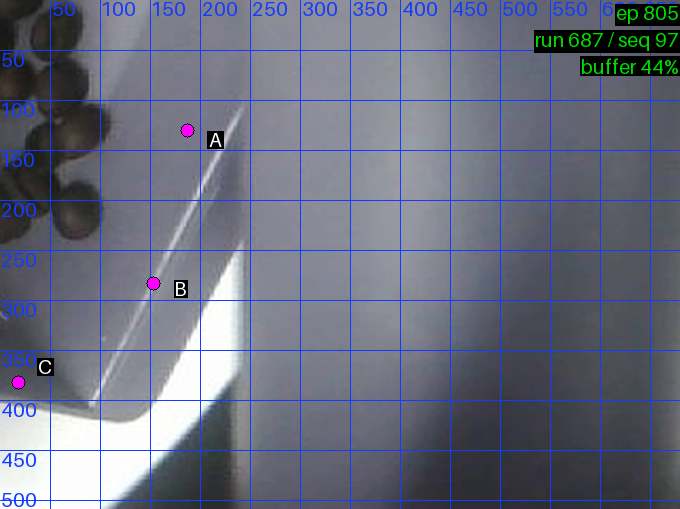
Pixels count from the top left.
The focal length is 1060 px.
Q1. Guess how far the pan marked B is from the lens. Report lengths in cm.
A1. 19.8 centimetres.

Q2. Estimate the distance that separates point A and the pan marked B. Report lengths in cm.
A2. 3.0 centimetres.

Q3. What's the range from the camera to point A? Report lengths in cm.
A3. 18.5 centimetres.

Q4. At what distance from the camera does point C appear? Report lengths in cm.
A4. 20.5 centimetres.

